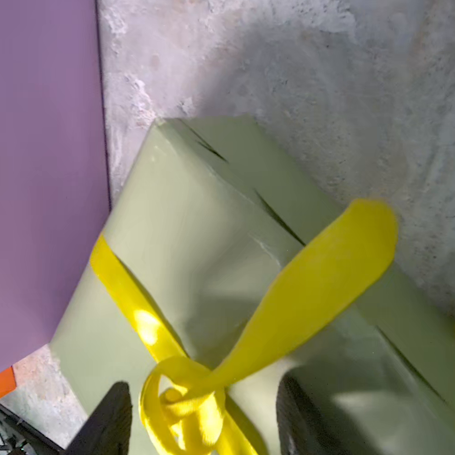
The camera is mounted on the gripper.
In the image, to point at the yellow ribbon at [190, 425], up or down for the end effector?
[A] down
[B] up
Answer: [A]
